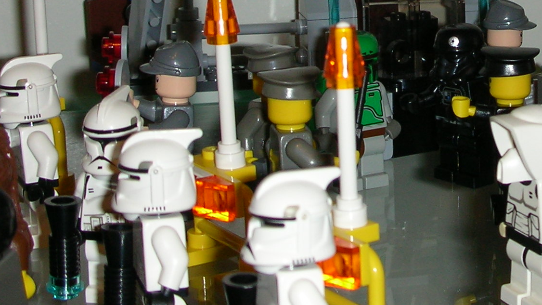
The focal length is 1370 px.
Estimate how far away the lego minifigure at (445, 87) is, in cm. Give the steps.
Edge pixels: (454, 24), (466, 186)
Physical span ≈ 4.4 cm
Span in the image = √((466 − 454)² + (186 − 24)²) = 162 px
Depth = focal length × physical span ÷ span in the image = 1370 × 4.4 ÷ 162 = 37.2 cm
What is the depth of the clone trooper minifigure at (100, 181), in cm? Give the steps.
Edge pixels: (136, 104), (87, 302)
Physical span ≈ 4.3 cm
Span in the image = √((136 − 87)² + (302 − 104)²) = 204 px
Depth = focal length × physical span ÷ span in the image = 1370 × 4.3 ÷ 204 = 28.9 cm
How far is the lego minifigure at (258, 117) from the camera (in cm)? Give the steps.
Edge pixels: (256, 43), (263, 175)
Physical span ≈ 3.5 cm
Span in the image = √((263 − 256)² + (175 − 43)²) = 132 px
Depth = focal length × physical span ÷ span in the image = 1370 × 3.5 ÷ 132 = 36.3 cm
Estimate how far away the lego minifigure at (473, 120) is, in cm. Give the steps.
Edge pixels: (513, 46), (455, 183)
Physical span ≈ 3.7 cm
Span in the image = √((513 − 455)² + (183 − 46)²) = 149 px
Depth = focal length × physical span ÷ span in the image = 1370 × 3.7 ÷ 149 = 34.0 cm
